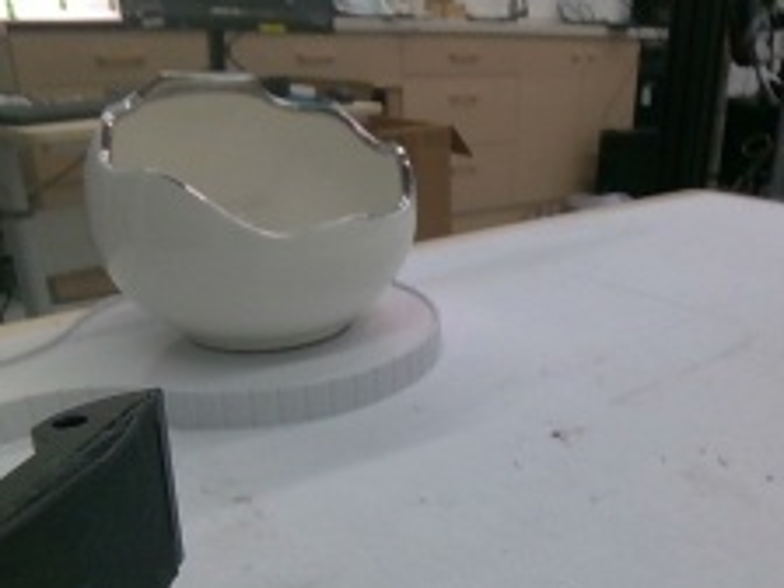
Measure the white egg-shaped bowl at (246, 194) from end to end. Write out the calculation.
Physical size ≈ 12.3 cm
Edges: (89, 162), (396, 269)
Size in the image = sqrt((396 - 89)^2 + (269 - 162)^2) = 325 px
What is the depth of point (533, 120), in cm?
328.2
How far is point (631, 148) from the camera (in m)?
3.30
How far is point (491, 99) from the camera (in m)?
3.09
